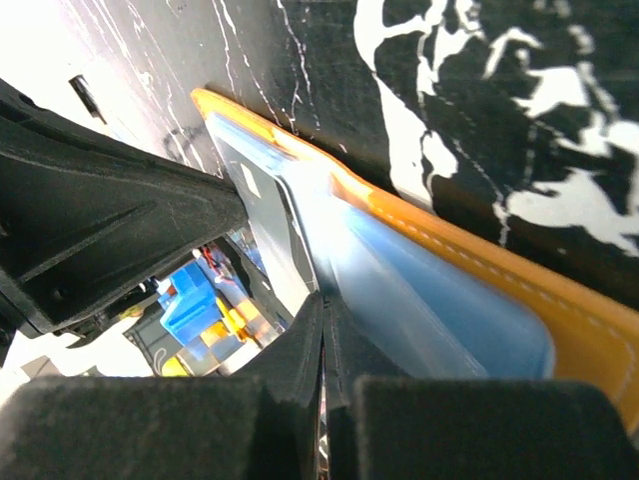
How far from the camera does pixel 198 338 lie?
83.8cm

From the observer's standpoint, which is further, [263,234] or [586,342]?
[263,234]

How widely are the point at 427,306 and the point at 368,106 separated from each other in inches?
1.75

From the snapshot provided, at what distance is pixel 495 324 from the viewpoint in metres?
0.079

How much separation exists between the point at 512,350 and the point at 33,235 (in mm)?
149

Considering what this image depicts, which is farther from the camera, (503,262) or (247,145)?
(247,145)

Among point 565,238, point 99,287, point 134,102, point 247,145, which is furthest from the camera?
point 134,102

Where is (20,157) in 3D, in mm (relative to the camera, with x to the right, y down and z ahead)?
(-85, -24, 125)

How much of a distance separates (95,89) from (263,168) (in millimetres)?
425

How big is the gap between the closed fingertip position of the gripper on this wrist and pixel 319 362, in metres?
0.058

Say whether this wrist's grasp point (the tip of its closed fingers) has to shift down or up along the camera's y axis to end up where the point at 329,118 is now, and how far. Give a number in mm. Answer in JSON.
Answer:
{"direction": "up", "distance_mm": 48}

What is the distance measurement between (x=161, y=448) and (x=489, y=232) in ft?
0.209

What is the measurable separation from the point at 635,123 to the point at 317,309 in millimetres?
90

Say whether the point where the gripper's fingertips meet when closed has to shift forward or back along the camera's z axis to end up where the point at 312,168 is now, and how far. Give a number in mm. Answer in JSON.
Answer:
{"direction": "back", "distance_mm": 38}

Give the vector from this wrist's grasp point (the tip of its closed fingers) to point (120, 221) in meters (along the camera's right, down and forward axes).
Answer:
(-0.071, -0.027, 0.003)

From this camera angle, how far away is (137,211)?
0.154 m

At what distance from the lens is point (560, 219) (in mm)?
61

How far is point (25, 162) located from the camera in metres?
0.127

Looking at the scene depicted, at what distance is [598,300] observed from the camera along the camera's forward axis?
6.2cm

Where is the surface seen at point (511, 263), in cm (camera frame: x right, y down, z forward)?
(3.2, 0.4, 7.2)

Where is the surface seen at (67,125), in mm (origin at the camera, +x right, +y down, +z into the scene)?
(-87, -39, 150)

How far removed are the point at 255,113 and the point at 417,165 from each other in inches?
2.62

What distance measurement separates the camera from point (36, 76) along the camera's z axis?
55.7cm

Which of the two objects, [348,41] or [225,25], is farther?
[225,25]

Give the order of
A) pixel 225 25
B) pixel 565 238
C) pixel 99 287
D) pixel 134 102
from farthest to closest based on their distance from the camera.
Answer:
pixel 134 102 > pixel 99 287 > pixel 225 25 > pixel 565 238

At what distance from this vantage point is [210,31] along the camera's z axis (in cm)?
12.3

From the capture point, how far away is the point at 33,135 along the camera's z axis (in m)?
0.133
